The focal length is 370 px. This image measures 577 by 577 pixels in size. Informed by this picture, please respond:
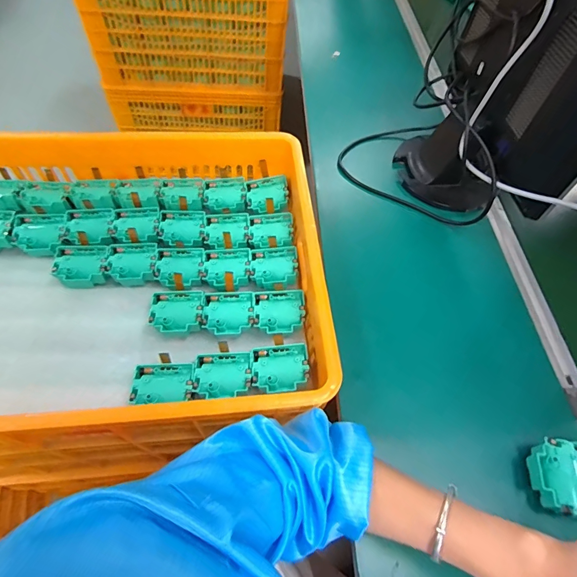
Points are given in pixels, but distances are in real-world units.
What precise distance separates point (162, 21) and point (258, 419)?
1327mm

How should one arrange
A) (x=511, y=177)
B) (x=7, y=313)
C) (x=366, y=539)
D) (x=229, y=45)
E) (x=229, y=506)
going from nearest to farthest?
(x=229, y=506)
(x=366, y=539)
(x=7, y=313)
(x=511, y=177)
(x=229, y=45)

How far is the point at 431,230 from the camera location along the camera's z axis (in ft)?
2.041

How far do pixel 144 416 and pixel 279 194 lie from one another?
0.421 meters

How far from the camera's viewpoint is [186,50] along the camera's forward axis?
127.2cm

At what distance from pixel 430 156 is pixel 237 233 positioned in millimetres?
381

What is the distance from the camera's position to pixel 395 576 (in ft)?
1.239

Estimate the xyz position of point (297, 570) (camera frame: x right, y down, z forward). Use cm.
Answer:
(1.3, 40.7, 53.8)

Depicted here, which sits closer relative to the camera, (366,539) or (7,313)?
(366,539)

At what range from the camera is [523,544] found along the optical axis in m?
0.296

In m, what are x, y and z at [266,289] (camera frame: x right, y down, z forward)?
(-0.033, 0.001, 0.567)

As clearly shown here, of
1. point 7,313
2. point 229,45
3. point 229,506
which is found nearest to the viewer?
point 229,506

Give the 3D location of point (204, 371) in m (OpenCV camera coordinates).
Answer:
(-0.109, 0.108, 0.481)

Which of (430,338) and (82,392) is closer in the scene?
(82,392)

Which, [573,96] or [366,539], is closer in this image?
[366,539]

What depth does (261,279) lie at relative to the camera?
1.875 feet

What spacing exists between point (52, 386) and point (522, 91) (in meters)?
0.734

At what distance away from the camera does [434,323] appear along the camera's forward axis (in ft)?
1.816

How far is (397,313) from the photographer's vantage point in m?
0.565

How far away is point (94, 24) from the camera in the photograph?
3.775ft

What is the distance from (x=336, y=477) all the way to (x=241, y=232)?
0.412 metres

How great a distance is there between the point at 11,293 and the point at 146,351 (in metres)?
0.211

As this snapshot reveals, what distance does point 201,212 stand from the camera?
0.645m
